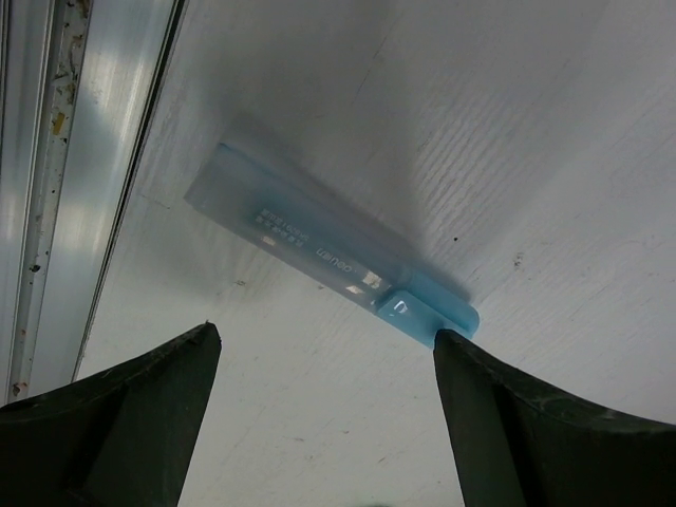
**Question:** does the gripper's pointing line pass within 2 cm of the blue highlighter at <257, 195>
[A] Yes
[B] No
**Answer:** B

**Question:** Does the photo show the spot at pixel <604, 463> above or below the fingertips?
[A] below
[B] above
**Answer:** A

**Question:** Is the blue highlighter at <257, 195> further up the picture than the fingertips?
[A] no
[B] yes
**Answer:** B

